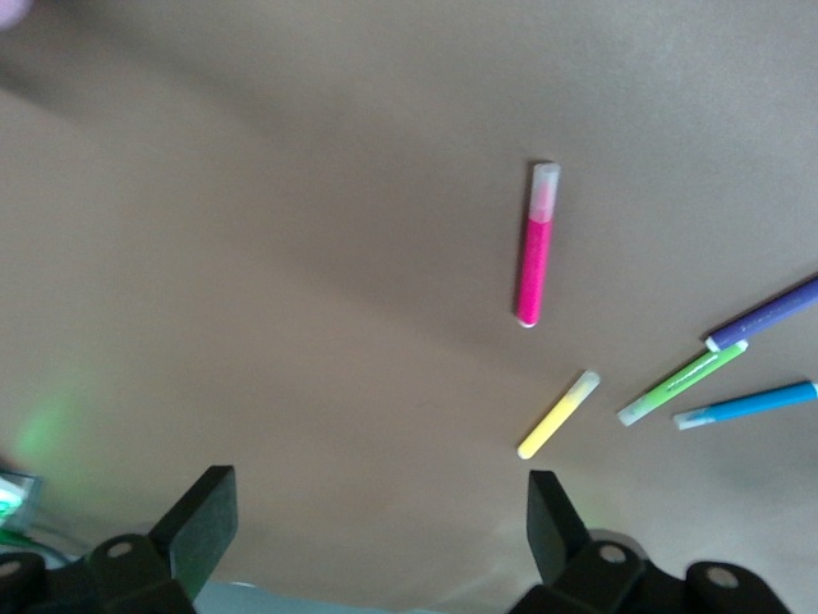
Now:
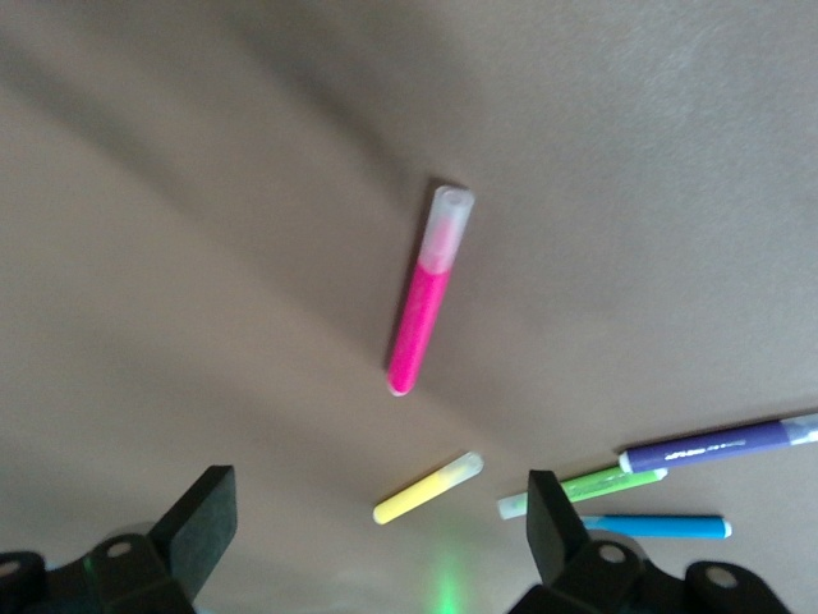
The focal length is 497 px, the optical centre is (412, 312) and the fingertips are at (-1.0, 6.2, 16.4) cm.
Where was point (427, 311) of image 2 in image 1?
[541, 252]
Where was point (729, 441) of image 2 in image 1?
[787, 303]
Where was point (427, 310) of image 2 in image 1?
[541, 251]
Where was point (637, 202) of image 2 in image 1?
[665, 139]
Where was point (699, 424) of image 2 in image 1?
[761, 295]
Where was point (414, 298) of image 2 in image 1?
[531, 245]
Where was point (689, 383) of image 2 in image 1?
[741, 263]
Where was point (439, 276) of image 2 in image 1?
[546, 224]
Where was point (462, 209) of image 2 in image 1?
[554, 174]
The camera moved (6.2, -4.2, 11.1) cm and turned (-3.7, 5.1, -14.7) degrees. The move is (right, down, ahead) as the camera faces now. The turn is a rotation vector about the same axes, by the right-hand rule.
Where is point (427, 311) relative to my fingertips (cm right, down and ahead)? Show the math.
In image 1: (541, 252)
Lens distortion: small
Corrected for the turn = (541, 252) rotated by (3.7, -5.1, 14.7) degrees = (511, 250)
Shift in x = 511 − 427 = 84 px
Pixels from centre = 511 − 412 = 99 px
Depth = (focal length × move right − pixels from centre × move ahead) ÷ shift = (497 × 6.2 − 99 × 11.1) ÷ 84 = (3081.4 − 1098.9) ÷ 84 = 1982.5 ÷ 84 = 23.6 cm
Right of the camera = (x − centre x) × depth ÷ focal length = (427 − 412) × 23.6 ÷ 497 = 0.7 cm
Down from the camera = (y − centre y) × depth ÷ focal length = (311 − 312) × 23.6 ÷ 497 = 0.0 cm
From the fingertips = (right, down, depth) − fingertips = (0.7, 0.0, 23.6) − (-1.0, 6.2, 16.4) = (1.7, -6.2, 7.2) cm
Would closing now pinch that exact spot? no
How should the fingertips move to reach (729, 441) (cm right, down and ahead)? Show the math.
In image 1: (787, 303)
Lens distortion: small
Corrected for the turn = (787, 303) rotated by (3.7, -5.1, 14.7) degrees = (716, 357)
Shift in y = 357 − 441 = -84 px
Pixels from centre = 357 − 312 = 45 px
Depth = (focal length × move down − pixels from centre × move ahead) ÷ shift = (497 × (-4.2) − 45 × 11.1) ÷ (-84) = (-2087.4 − 499.5) ÷ (-84) = -2586.9 ÷ (-84) = 30.8 cm
Right of the camera ≈ 19.9 cm
Down from the camera ≈ 8.1 cm
From the fingertips = (right, down, depth) − fingertips = (19.9, 8.1, 30.8) − (-1.0, 6.2, 16.4) = (20.9, 1.9, 14.4) cm
Would closing now pinch that exact spot? no
